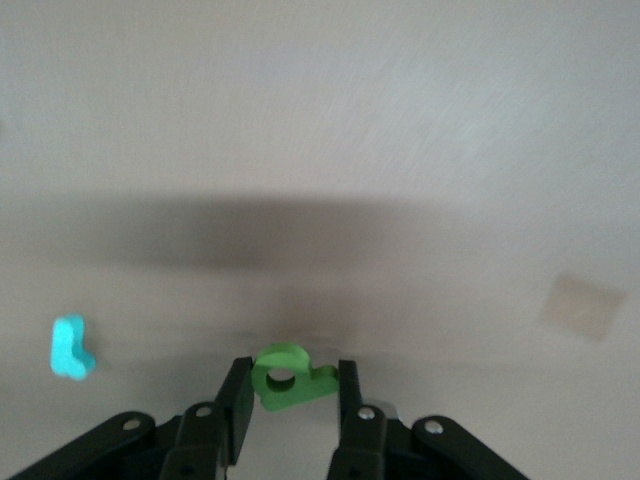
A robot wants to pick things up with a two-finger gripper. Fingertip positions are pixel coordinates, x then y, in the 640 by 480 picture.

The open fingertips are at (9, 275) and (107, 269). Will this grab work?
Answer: No

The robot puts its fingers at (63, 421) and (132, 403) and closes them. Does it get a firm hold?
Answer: No

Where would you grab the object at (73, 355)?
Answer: [[36, 353], [108, 336]]

